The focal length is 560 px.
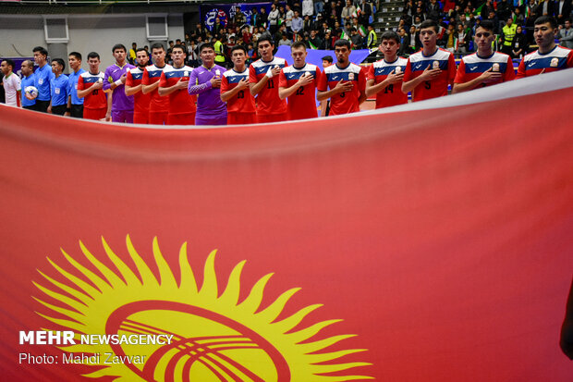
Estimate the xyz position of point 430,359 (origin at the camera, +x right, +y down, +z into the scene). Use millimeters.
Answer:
(543, 636, 2123)

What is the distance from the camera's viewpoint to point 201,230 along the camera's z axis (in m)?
2.17

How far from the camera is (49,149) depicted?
7.63 feet

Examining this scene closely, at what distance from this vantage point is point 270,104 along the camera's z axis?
7.00 metres

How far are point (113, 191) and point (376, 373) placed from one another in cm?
125

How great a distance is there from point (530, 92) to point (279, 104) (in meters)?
5.18

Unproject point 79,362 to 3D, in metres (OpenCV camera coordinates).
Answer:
(-0.88, 0.73, 2.39)

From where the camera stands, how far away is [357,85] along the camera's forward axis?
650cm

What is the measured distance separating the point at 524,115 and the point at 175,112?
6.31m

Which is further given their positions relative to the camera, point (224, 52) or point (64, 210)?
point (224, 52)

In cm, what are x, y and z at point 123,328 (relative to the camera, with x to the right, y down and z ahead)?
(-67, 57, 231)

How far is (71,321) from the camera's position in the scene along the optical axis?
7.84ft

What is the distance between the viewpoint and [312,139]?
80.6 inches

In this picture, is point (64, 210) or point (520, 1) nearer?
point (64, 210)

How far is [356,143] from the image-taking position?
2.02m

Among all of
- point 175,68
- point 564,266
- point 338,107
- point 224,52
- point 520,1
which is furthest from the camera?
point 224,52

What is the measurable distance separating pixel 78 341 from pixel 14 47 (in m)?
30.2

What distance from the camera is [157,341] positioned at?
7.49 feet

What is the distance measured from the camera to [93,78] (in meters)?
9.17

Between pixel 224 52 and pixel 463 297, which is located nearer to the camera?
pixel 463 297

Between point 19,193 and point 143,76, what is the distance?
5.83m

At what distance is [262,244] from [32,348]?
1.17m

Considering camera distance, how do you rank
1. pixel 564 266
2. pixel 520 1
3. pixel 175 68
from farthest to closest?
pixel 520 1
pixel 175 68
pixel 564 266
